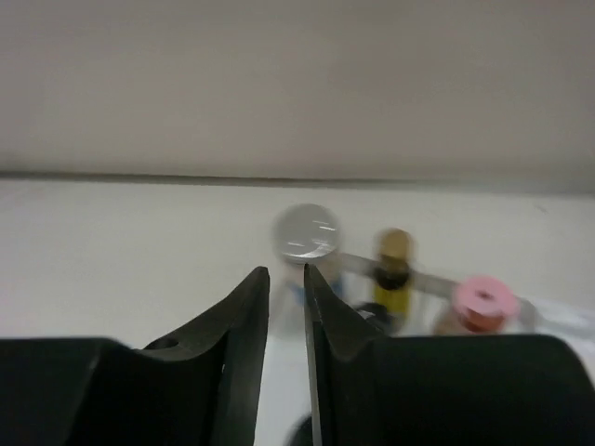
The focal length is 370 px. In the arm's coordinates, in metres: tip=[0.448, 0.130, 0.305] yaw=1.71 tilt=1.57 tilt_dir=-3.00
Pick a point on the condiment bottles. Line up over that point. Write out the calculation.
Condiment bottles: at (394, 266)
Going straight down, the gripper lands at: (339, 421)
Error right in the image: about 0.062 m
Error up in the image: about 0.087 m
Image right, in the arm's axes = (cos(yaw), sin(yaw)) = (cos(1.71), sin(1.71)) = (-0.139, 0.990)
Image up, in the arm's axes = (-sin(yaw), cos(yaw)) = (-0.990, -0.139)
Move = error right * image right + error up * image up = 0.062 * (-0.139, 0.990) + 0.087 * (-0.990, -0.139) = (-0.095, 0.049) m
Goal = tip + move = (0.448, 0.130) + (-0.095, 0.049) = (0.353, 0.179) m
Length of the move = sqrt((-0.095)^2 + 0.049^2) = 0.107 m
Lined up already (within 0.02 m)? 0.107 >= 0.02, so no
